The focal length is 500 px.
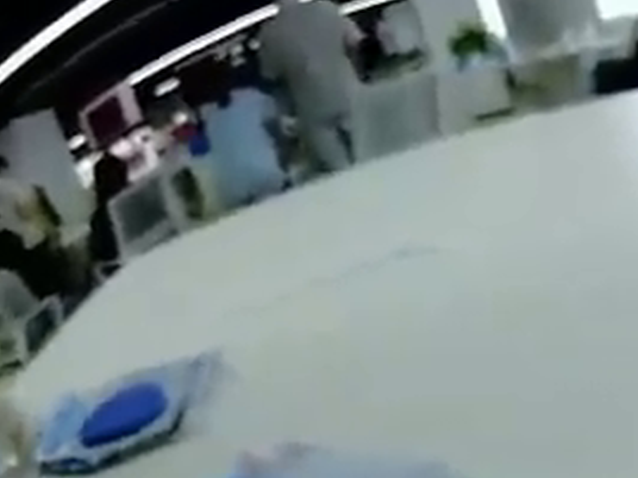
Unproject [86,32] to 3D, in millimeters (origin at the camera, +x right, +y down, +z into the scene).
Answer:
(-2561, -2314, 4741)

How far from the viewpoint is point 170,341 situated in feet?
1.905

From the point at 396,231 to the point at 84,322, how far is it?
24.77 inches

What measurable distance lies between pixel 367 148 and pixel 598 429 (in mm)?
1781

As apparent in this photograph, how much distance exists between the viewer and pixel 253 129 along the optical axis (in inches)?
105.49

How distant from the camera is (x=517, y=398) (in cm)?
26.1

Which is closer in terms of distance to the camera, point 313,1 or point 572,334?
point 572,334

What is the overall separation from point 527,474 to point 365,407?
0.127m

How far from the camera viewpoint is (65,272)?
10.449 feet

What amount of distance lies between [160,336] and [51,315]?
8.482 ft

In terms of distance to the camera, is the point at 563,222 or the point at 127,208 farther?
the point at 127,208

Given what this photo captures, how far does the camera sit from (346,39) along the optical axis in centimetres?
264.4

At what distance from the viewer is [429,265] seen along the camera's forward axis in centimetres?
48.1

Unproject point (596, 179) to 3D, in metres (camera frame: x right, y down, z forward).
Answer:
(0.320, -0.082, 0.530)

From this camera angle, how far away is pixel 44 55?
4.628m

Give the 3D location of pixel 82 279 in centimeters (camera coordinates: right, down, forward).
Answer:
(-162.9, 20.5, 318.2)

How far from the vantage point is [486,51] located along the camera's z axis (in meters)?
3.229

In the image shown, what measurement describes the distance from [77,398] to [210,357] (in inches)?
7.52

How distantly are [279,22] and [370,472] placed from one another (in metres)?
2.707

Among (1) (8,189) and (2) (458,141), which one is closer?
(2) (458,141)

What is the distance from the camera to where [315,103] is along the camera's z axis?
2.691 meters

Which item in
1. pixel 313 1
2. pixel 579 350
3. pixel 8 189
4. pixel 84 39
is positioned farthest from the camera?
pixel 84 39

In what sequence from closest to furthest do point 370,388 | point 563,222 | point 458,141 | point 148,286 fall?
point 370,388 < point 563,222 < point 148,286 < point 458,141
